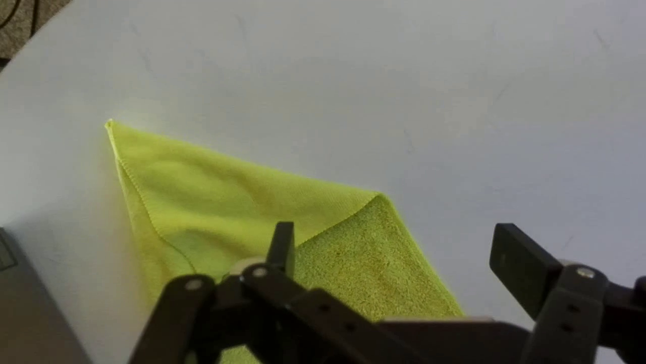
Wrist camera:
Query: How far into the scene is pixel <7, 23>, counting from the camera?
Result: 1279mm
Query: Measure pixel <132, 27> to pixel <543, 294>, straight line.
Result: 340mm
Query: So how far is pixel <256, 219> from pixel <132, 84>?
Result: 158mm
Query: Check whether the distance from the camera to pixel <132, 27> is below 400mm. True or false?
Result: true
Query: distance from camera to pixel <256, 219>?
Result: 308mm
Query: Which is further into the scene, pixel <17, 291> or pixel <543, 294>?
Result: pixel <17, 291>
